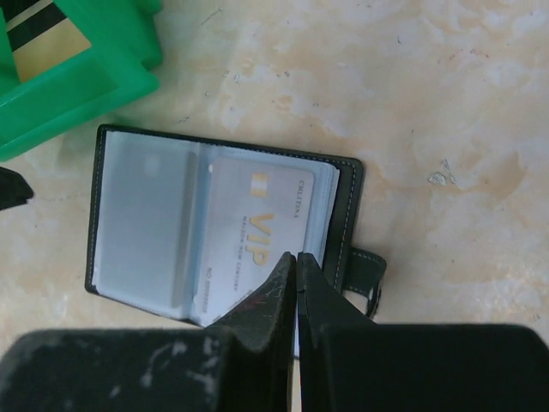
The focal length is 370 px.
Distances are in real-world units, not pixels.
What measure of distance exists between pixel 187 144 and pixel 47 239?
132 millimetres

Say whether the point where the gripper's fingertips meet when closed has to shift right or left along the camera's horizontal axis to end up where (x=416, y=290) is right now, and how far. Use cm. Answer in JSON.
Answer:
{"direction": "right", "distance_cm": 5.6}

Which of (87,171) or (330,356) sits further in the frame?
(87,171)

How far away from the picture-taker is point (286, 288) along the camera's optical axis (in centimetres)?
10.3

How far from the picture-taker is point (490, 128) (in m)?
0.151

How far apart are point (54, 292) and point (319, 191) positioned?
0.650ft

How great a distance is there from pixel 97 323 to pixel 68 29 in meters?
0.176

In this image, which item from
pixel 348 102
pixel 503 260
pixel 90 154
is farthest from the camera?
pixel 90 154

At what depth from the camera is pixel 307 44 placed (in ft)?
0.596

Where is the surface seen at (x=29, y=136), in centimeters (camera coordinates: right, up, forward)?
(-12.7, 3.6, 20.5)

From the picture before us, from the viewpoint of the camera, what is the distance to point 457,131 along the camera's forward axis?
156mm

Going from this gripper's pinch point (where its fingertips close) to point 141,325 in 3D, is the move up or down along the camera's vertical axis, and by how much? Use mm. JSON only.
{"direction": "down", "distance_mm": 51}

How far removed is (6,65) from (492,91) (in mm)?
256

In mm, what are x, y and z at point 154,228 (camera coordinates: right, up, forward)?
(-65, -12, 209)

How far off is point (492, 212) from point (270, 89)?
0.396 feet

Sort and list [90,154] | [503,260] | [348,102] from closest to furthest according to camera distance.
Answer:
[503,260]
[348,102]
[90,154]

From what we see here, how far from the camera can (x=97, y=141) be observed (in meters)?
0.226

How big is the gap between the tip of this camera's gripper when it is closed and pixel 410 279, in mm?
58

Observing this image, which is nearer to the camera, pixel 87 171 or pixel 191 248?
pixel 191 248

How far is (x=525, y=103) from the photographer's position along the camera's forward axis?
14.5cm

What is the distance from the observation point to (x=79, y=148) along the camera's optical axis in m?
0.243

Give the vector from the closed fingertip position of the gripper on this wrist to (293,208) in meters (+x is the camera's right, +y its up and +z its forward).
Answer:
(-0.001, 0.020, 0.028)

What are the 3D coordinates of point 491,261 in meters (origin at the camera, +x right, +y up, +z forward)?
(0.095, -0.024, 0.153)

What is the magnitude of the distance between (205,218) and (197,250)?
0.058ft

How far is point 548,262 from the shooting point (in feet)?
0.474

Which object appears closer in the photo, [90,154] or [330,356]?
[330,356]

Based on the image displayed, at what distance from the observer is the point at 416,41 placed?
0.530 feet
